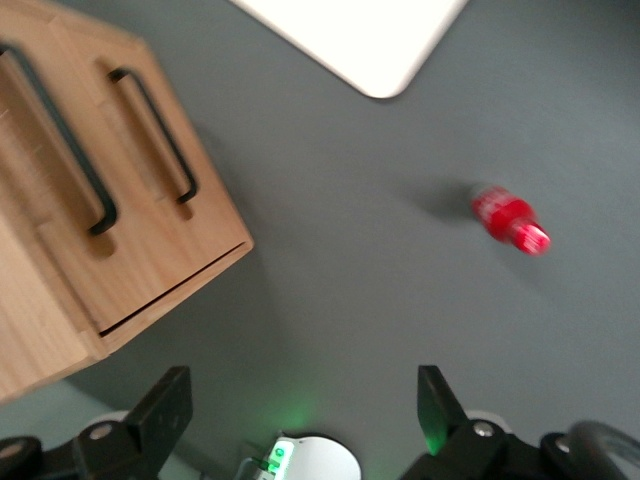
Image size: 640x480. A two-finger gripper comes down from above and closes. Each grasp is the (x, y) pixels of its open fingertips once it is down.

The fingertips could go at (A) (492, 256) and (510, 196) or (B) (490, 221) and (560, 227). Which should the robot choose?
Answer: B

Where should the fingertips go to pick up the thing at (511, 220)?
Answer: [[495, 246], [545, 213]]

